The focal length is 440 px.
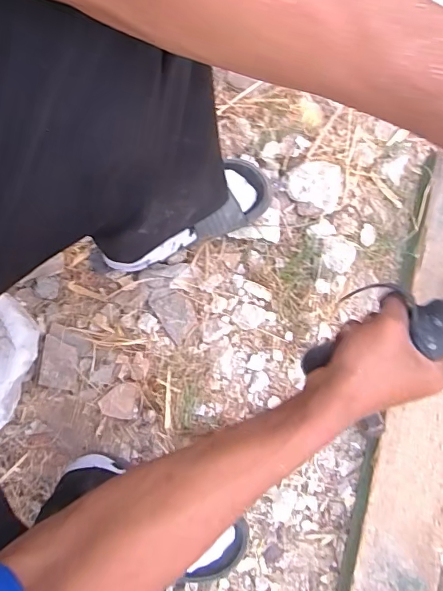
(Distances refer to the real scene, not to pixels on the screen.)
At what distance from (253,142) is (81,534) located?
56.5cm

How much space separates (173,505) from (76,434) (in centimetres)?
44.5

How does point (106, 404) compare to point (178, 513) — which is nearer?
point (178, 513)

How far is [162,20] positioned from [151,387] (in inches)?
21.37

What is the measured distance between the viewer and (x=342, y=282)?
2.155ft

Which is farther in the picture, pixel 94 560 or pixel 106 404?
pixel 106 404

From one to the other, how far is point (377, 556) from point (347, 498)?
77 mm

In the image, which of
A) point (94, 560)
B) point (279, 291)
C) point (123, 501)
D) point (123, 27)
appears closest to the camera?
point (123, 27)

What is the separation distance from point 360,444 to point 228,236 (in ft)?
1.188

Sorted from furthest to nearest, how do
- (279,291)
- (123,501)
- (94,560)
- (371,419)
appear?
(279,291) > (371,419) > (123,501) > (94,560)

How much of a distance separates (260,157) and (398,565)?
23.22 inches

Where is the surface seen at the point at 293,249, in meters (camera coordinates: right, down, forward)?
(0.109, -0.070, 0.661)

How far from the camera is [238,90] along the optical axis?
694mm

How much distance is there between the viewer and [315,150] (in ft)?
2.188

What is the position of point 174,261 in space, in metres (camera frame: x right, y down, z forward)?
(-0.073, -0.055, 0.692)

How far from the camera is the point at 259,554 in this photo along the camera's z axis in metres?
0.638

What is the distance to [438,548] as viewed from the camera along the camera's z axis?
23.46 inches

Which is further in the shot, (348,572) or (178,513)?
(348,572)

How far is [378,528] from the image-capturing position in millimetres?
592

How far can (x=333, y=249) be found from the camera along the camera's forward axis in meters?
0.644

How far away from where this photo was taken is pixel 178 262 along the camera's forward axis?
691mm

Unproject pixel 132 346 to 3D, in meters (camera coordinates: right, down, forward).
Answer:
(-0.132, 0.073, 0.664)

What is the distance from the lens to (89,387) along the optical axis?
672 millimetres
